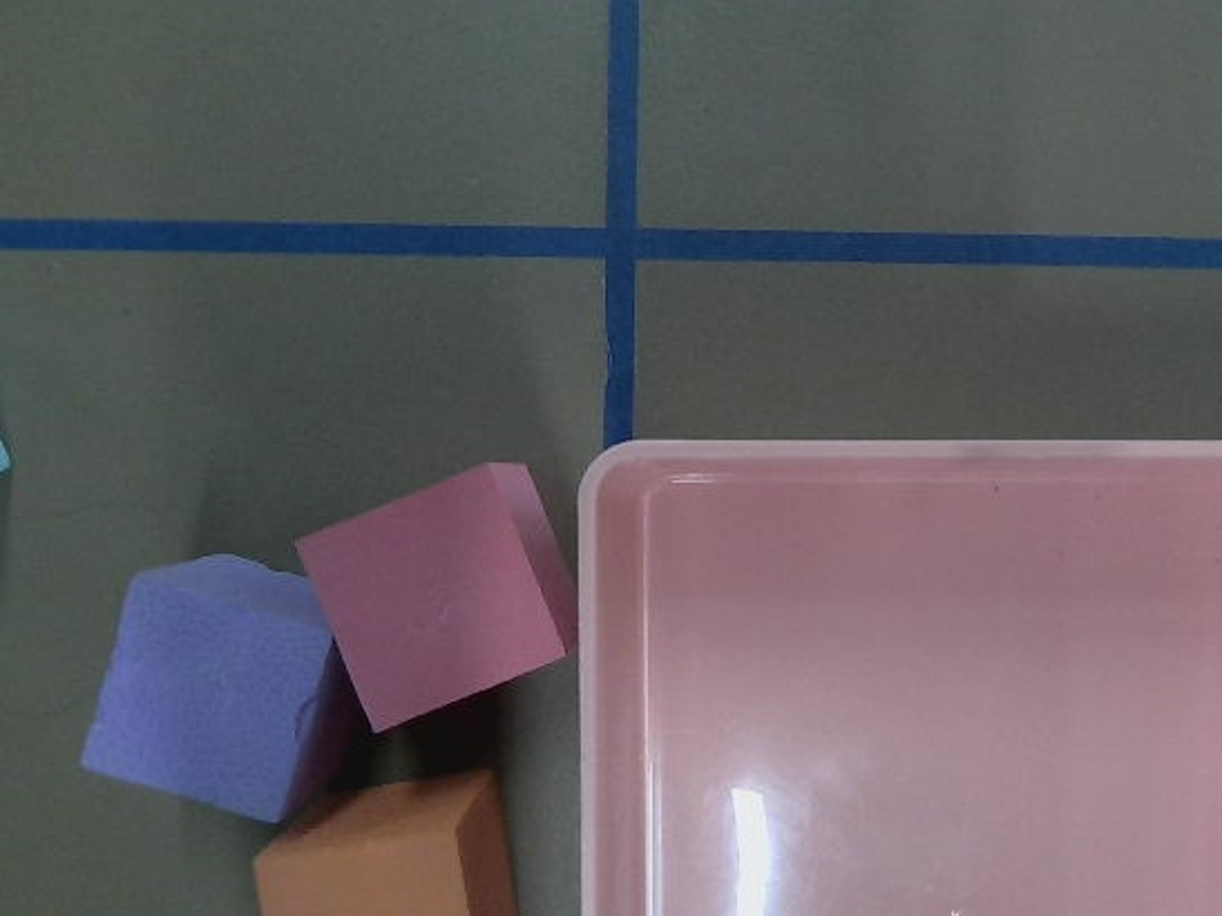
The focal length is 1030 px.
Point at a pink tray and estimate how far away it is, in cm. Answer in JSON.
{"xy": [979, 740], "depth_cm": 35.1}
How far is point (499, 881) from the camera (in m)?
0.333
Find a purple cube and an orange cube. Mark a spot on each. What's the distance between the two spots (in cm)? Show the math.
Purple cube: at (226, 700), depth ~ 28.9 cm
Orange cube: at (385, 892), depth ~ 29.2 cm
Difference across the image ~ 7.0 cm
Depth difference = 29.2 - 28.9 = 0.3 cm
Distance = sqrt(difference across the image**2 + depth difference**2) = sqrt(7.0**2 + 0.3**2) = 7.0 cm
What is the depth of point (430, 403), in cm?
34.1
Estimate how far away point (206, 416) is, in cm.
34.0
